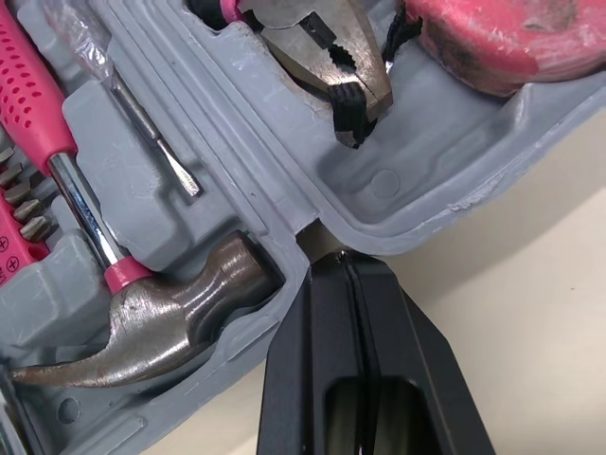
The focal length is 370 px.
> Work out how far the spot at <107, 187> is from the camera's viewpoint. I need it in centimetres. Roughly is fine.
Close to 11 cm.
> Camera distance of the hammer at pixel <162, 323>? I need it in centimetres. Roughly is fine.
That's 10 cm.
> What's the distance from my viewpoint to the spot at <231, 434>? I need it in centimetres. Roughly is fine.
About 11 cm.
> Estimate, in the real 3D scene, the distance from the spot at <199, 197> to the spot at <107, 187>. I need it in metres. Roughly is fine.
Roughly 0.03 m in a straight line.
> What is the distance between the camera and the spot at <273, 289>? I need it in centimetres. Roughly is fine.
Estimated at 10 cm.
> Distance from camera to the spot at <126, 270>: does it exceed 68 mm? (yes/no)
yes
